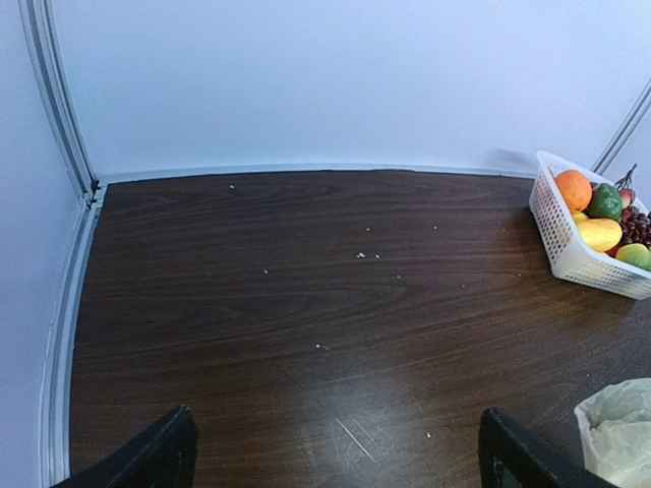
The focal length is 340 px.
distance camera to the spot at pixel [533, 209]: 22.5 inches
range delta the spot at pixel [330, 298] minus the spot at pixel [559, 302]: -2.5 inches
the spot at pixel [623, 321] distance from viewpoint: 18.1 inches
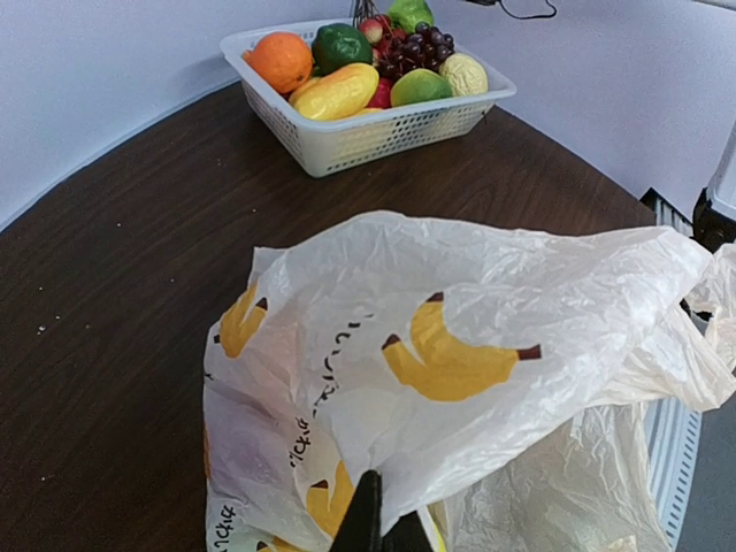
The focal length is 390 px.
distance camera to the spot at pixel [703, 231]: 15.7 inches
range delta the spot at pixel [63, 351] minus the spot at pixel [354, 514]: 7.8 inches
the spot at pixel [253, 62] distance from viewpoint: 14.6 inches
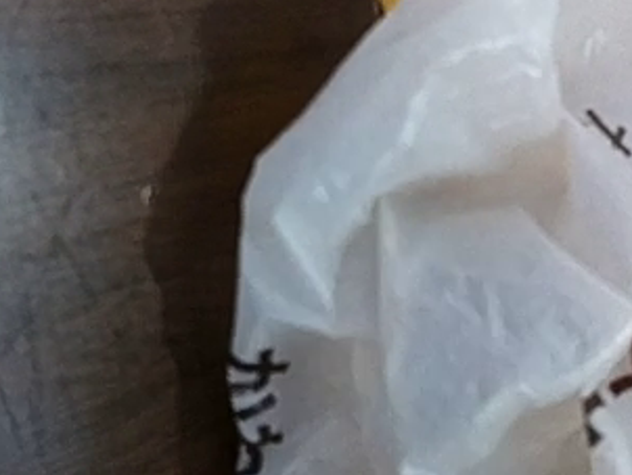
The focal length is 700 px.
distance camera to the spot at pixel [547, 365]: 2.6 inches
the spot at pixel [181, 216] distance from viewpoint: 3.4 inches
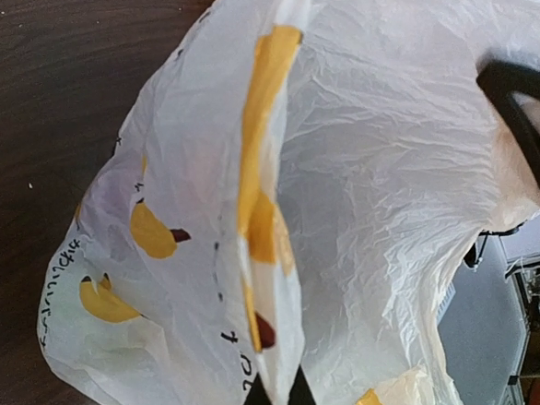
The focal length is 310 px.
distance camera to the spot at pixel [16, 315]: 7.0 inches
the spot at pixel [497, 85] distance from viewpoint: 4.1 inches
